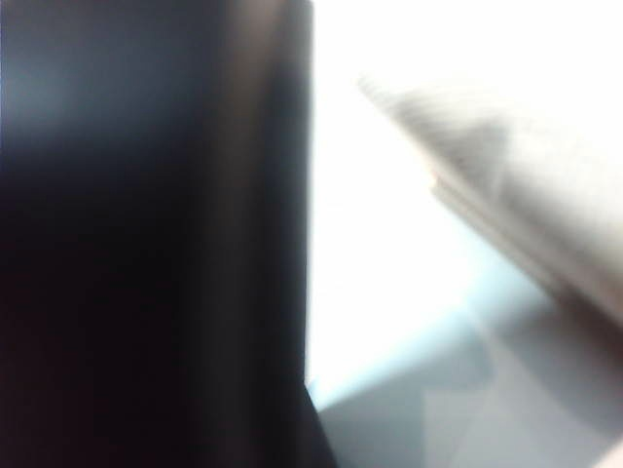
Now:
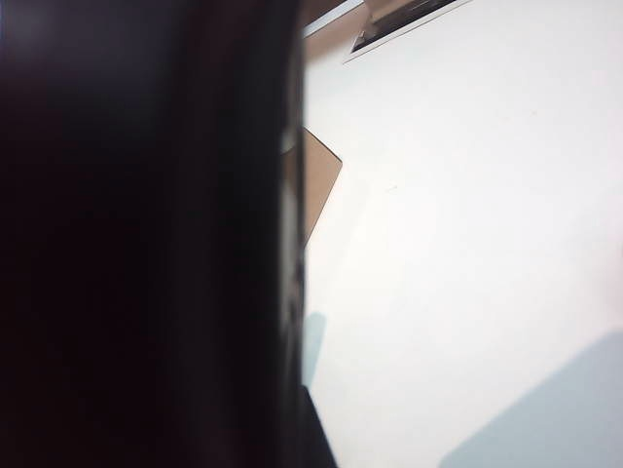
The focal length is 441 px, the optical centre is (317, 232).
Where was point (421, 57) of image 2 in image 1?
out of view
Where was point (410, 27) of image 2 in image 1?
out of view
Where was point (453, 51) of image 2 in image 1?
out of view
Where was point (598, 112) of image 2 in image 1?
out of view
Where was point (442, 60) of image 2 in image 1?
out of view
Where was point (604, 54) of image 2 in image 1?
out of view
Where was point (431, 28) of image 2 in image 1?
out of view
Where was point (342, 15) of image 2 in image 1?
out of view
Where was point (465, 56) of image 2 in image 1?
out of view
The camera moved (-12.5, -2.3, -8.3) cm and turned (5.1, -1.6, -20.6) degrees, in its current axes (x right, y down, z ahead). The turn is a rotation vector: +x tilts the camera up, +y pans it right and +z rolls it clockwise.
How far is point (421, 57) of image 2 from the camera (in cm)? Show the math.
In image 1: out of view, so can't triangulate
Depth ≈ 51.3 cm
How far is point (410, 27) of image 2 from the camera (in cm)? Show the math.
In image 1: out of view, so can't triangulate
Depth ≈ 57.2 cm
